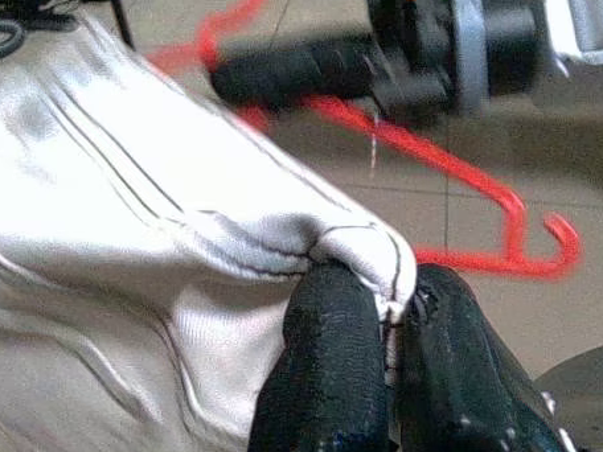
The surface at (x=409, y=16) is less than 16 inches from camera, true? Yes
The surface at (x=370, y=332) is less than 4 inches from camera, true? Yes
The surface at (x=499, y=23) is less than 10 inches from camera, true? Yes
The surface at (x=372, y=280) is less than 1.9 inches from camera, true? No
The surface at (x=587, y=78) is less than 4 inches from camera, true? No
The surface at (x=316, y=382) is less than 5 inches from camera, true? Yes
